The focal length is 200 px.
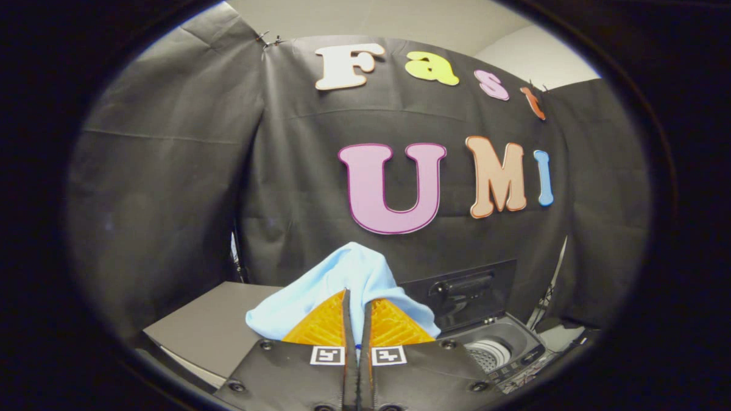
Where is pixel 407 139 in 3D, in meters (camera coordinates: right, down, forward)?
(0.125, -0.224, 0.552)

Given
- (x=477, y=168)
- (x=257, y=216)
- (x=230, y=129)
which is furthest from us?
(x=477, y=168)

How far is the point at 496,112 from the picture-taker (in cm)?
59.1

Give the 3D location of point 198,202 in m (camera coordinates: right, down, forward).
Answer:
(-0.337, -0.012, 0.300)

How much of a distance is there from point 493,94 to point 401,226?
2.528 feet

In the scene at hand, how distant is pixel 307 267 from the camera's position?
57.3 cm

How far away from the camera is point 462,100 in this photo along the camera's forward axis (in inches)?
22.46

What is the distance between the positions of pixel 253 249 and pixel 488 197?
74.5cm

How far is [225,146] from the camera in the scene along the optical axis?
369mm

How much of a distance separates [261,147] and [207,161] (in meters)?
0.200

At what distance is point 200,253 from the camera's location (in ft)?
0.990

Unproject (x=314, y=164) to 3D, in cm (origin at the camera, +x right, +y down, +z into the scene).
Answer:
(-14.8, -14.0, 55.8)

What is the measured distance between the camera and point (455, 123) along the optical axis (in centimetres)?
56.2

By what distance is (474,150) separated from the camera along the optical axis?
53.9cm

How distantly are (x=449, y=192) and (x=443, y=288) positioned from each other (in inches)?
12.90

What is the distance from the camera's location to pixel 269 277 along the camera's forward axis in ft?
1.645

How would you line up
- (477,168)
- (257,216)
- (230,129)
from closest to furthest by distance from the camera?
(230,129)
(257,216)
(477,168)

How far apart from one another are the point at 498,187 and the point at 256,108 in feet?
2.694

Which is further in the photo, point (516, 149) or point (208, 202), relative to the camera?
point (516, 149)

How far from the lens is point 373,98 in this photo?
54.1cm

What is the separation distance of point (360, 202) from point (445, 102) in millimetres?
493

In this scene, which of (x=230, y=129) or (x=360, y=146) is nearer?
(x=230, y=129)
